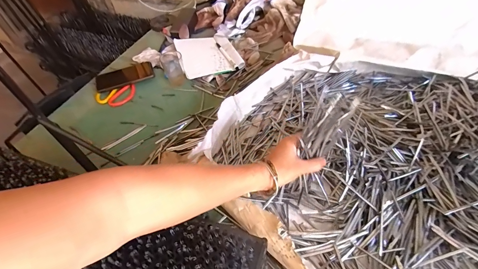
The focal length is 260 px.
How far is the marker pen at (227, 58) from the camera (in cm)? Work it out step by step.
Edges: (217, 42), (236, 69)
Real size across the line of sight ≈ 9.9 cm
Size in pixels = sqrt((236 - 217)^2 + (69 - 42)^2) = 33 px
Distance = focal length * real size / size in pixels = 260 * 9.9 / 33 = 78.0 cm
